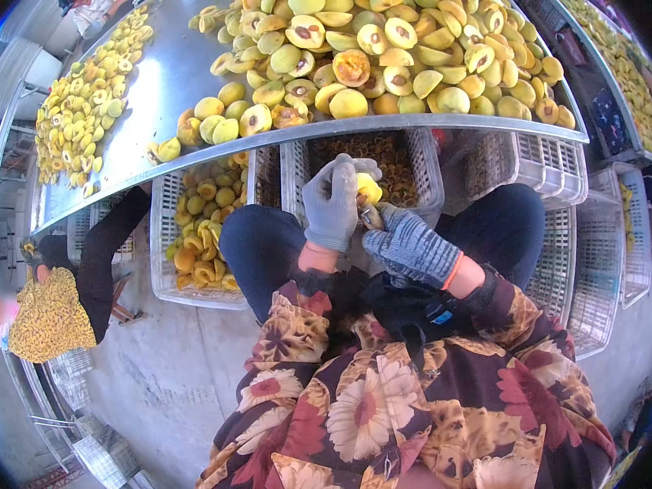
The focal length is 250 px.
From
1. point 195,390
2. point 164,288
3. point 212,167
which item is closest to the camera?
point 164,288

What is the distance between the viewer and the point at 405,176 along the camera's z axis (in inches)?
28.11

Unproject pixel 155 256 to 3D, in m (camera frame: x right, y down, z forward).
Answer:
(-0.508, 0.034, 0.625)

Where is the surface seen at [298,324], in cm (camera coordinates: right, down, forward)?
(-3.5, 10.2, 30.8)

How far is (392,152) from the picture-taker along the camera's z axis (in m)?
0.74

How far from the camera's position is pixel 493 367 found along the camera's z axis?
193 mm

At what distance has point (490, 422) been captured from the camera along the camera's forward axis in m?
0.13

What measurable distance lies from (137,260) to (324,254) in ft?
3.60

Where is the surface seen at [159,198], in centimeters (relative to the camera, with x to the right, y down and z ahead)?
(-50.9, -14.4, 63.7)

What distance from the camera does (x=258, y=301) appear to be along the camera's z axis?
40.9 cm

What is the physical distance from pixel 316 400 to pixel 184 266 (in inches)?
22.45

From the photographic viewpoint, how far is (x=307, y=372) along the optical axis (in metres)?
0.29

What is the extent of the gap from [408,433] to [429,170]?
1.713 ft

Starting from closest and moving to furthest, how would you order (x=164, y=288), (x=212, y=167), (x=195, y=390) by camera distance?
(x=164, y=288)
(x=212, y=167)
(x=195, y=390)

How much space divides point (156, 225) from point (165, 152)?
12.94 inches

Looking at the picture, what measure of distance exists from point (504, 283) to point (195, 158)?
1.717 ft

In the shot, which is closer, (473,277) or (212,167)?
(473,277)

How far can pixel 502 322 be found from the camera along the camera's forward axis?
0.24 meters

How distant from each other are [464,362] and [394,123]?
1.094 ft

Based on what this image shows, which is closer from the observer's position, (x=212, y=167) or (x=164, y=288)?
(x=164, y=288)

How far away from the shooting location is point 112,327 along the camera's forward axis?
100.4 centimetres

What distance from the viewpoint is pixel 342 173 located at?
0.26 meters
